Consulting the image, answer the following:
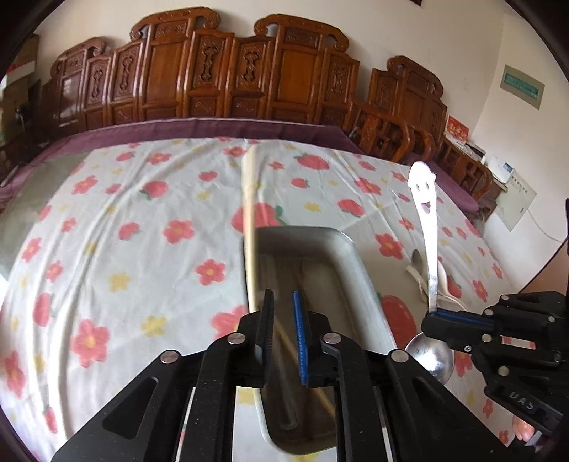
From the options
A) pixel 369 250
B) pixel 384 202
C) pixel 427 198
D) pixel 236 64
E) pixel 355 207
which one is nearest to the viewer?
pixel 427 198

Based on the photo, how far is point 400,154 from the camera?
69.7 centimetres

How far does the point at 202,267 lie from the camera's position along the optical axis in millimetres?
242

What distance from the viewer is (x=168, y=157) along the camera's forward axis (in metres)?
0.40

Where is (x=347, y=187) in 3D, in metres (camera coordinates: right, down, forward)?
(0.131, -0.113, 0.430)

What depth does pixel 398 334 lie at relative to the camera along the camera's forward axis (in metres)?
0.22

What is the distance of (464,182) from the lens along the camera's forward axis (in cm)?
104.8

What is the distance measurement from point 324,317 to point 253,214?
0.798 ft

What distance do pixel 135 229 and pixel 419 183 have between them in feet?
1.08

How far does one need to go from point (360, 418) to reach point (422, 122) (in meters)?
1.69

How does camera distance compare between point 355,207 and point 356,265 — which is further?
point 355,207

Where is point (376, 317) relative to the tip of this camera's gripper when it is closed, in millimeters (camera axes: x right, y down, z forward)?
(87, 36, 55)

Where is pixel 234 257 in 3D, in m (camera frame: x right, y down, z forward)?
(-0.060, 0.018, 0.261)

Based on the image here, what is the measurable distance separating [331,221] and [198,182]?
236 mm

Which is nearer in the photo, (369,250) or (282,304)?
(282,304)

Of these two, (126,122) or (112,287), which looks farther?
(126,122)

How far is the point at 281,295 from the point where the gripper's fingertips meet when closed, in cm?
10.7

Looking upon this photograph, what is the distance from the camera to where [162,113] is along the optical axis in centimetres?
88.2

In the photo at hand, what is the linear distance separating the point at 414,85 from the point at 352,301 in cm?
153.4

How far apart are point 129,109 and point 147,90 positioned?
0.15m

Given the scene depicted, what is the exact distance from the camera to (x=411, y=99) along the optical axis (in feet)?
3.38

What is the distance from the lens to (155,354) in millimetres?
162

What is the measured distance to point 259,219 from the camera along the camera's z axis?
0.31 metres

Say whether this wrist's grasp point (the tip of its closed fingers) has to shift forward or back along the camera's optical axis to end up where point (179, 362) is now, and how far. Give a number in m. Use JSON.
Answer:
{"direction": "back", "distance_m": 0.069}

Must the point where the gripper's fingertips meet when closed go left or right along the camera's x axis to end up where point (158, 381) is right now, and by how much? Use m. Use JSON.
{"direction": "left", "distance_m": 0.040}

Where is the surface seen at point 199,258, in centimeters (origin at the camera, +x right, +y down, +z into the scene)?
(-10.2, 2.0, 24.9)

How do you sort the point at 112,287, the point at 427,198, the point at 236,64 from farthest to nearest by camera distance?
the point at 236,64, the point at 112,287, the point at 427,198
